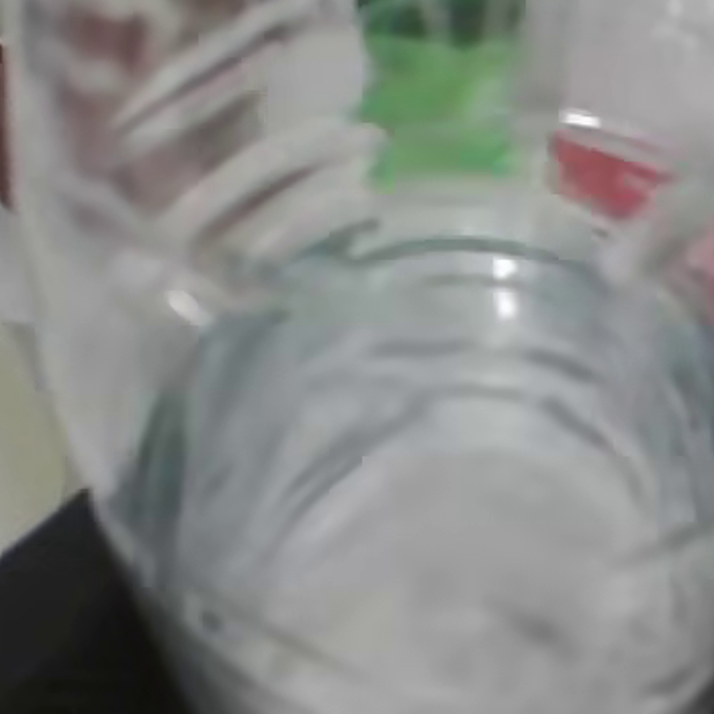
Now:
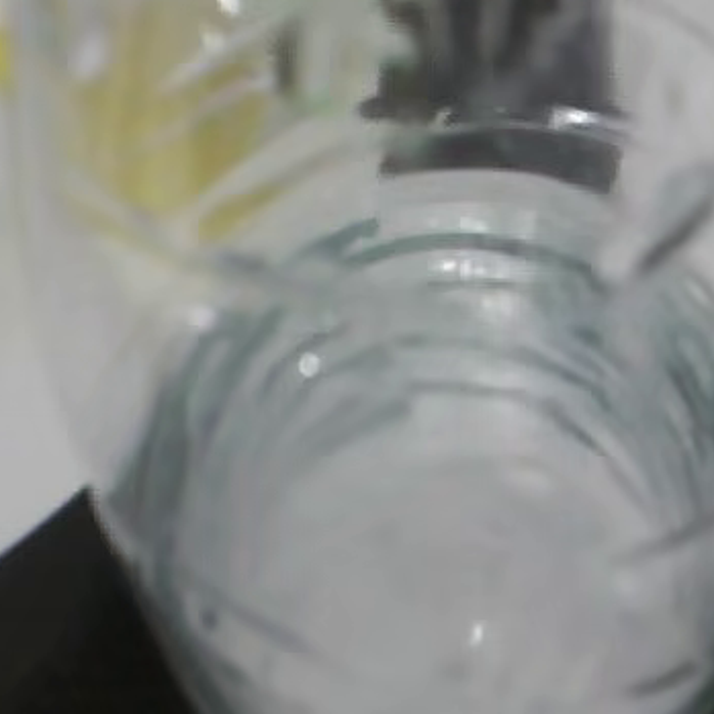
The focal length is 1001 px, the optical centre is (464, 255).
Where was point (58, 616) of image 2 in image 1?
on the gripper
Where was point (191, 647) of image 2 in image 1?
on the gripper
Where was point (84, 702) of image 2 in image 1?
on the gripper
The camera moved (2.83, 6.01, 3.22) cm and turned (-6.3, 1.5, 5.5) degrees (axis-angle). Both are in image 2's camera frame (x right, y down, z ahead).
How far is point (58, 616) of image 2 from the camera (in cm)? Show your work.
Match in image 1: it moves with the camera, so can't triangulate
Depth by eye ~ 7.4 cm
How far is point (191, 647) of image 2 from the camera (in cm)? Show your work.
Match in image 1: it moves with the camera, so can't triangulate
Depth by eye ~ 9.4 cm
